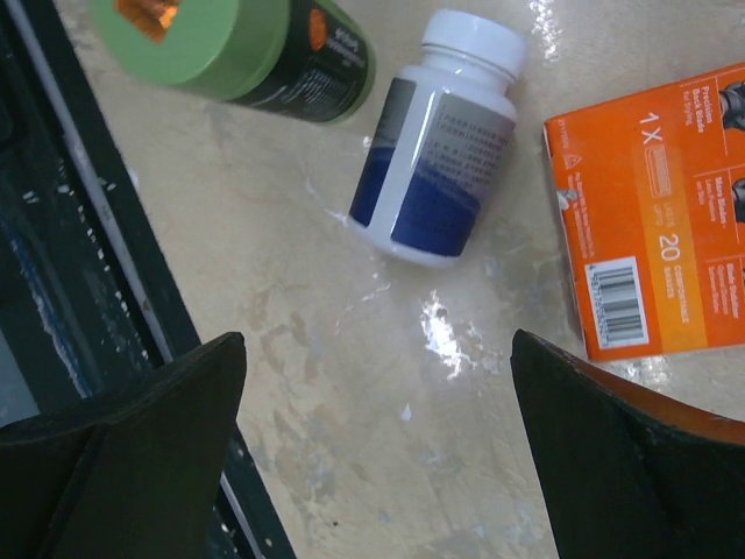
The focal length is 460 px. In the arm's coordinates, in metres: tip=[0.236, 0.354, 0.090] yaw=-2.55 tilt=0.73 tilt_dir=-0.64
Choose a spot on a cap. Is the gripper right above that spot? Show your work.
Cap: pixel (461, 32)
Going straight down, the gripper lands at: (425, 292)
Error right in the image ≈ 0.020 m
Error up in the image ≈ 0.101 m
Image right, in the arm's axes = (cos(yaw), sin(yaw)) = (cos(-2.55), sin(-2.55)) = (-0.830, -0.558)
Image up, in the arm's axes = (-sin(yaw), cos(yaw)) = (0.558, -0.830)
Move = error right × image right + error up × image up = 0.020 × (-0.830, -0.558) + 0.101 × (0.558, -0.830) = (0.040, -0.095) m
New position = tip + move = (0.236, 0.354) + (0.040, -0.095) = (0.276, 0.259) m
Length of the move = √(0.040² + (-0.095)²) = 0.103 m
Lined up (within 0.02 m)? 0.103 ≥ 0.02, so no
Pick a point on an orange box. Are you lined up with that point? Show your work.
Orange box: pixel (647, 163)
Going straight down, the gripper lands at: (425, 292)
Error right in the image ≈ 0.086 m
Error up in the image ≈ 0.059 m
Image right, in the arm's axes = (cos(yaw), sin(yaw)) = (cos(-2.55), sin(-2.55)) = (-0.830, -0.558)
Image up, in the arm's axes = (-sin(yaw), cos(yaw)) = (0.558, -0.830)
Move = error right × image right + error up × image up = 0.086 × (-0.830, -0.558) + 0.059 × (0.558, -0.830) = (-0.038, -0.097) m
New position = tip + move = (0.236, 0.354) + (-0.038, -0.097) = (0.198, 0.257) m
Length of the move = √((-0.038)² + (-0.097)²) = 0.104 m
Lined up (within 0.02 m)? 0.104 ≥ 0.02, so no
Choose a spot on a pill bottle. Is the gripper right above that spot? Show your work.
Pill bottle: pixel (448, 119)
Going straight down, the gripper lands at: (425, 292)
Error right in the image ≈ 0.017 m
Error up in the image ≈ 0.073 m
Image right, in the arm's axes = (cos(yaw), sin(yaw)) = (cos(-2.55), sin(-2.55)) = (-0.830, -0.558)
Image up, in the arm's axes = (-sin(yaw), cos(yaw)) = (0.558, -0.830)
Move = error right × image right + error up × image up = 0.017 × (-0.830, -0.558) + 0.073 × (0.558, -0.830) = (0.027, -0.070) m
New position = tip + move = (0.236, 0.354) + (0.027, -0.070) = (0.263, 0.284) m
Length of the move = √(0.027² + (-0.070)²) = 0.075 m
Lined up (within 0.02 m)? 0.075 ≥ 0.02, so no
